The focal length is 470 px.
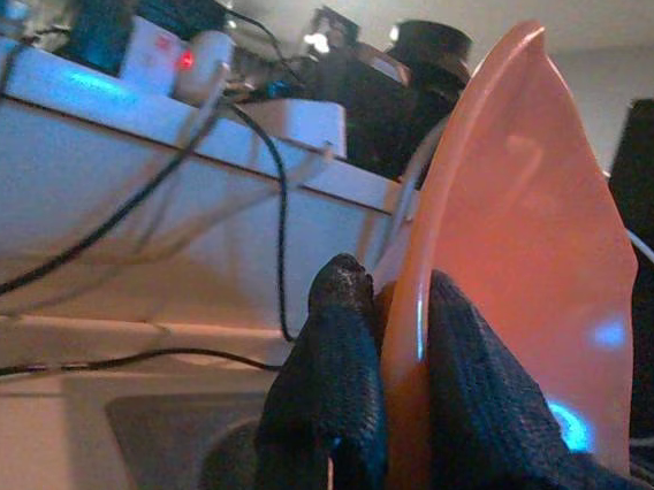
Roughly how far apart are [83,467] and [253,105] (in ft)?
1.050

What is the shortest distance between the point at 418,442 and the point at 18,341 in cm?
39.6

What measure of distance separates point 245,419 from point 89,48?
0.337 m

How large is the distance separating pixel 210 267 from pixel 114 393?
138mm

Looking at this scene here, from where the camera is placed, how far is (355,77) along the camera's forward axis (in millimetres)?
592

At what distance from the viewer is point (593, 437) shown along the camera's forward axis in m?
0.182

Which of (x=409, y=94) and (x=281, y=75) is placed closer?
(x=281, y=75)

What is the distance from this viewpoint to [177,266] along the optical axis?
0.436 metres

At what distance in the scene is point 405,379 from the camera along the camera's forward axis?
0.223 feet

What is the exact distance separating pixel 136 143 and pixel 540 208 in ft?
1.080

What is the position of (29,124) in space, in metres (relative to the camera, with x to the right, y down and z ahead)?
(-0.212, -0.086, 0.340)

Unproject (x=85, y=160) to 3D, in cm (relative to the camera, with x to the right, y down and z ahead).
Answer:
(-18.7, -6.5, 36.8)

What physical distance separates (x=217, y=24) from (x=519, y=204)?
1.255 feet

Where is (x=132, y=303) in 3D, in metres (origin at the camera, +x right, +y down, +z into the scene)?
(-0.173, 0.052, 0.422)

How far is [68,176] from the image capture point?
36.4 cm

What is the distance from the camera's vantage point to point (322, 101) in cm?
43.6

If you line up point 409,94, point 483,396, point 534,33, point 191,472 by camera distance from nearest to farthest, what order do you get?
point 483,396
point 534,33
point 191,472
point 409,94

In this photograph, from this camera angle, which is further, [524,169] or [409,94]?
[409,94]

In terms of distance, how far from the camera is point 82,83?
334 mm

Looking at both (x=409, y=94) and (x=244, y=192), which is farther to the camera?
(x=409, y=94)

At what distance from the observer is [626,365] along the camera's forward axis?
0.190 meters

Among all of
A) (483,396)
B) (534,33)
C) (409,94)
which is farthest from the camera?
(409,94)

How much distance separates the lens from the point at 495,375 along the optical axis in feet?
0.202
